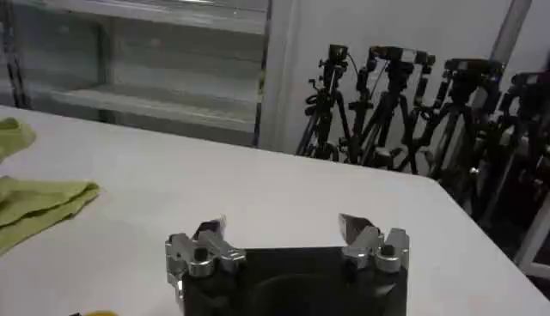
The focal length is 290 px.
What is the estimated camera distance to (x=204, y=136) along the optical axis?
4.987 feet

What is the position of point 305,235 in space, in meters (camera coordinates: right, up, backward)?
(0.037, -0.097, -0.385)

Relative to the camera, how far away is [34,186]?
405 millimetres

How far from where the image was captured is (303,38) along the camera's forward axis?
1492 millimetres

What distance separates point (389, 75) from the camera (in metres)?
1.163

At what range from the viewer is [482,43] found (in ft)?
4.631

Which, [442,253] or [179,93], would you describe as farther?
[179,93]

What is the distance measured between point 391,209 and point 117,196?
435mm

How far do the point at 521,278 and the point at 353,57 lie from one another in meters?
1.350

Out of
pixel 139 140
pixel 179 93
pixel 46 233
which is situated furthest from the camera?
pixel 179 93

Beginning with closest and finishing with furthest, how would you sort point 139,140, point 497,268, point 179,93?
point 497,268, point 139,140, point 179,93

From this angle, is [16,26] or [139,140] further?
[16,26]

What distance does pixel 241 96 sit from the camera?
1.449m

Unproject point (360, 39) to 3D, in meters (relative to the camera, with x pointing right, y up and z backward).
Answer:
(0.426, 0.646, -1.471)

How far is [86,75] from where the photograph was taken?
1.406 meters

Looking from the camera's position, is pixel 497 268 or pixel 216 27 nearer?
pixel 497 268

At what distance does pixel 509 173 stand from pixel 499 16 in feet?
2.638

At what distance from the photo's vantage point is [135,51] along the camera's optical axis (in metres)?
1.450

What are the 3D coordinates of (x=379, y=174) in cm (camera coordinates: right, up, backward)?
(22.1, -2.5, -62.3)

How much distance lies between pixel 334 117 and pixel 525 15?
3.254 feet

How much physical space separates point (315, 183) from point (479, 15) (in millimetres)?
1440

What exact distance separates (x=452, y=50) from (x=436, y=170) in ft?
2.414

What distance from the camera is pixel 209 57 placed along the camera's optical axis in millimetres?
1405
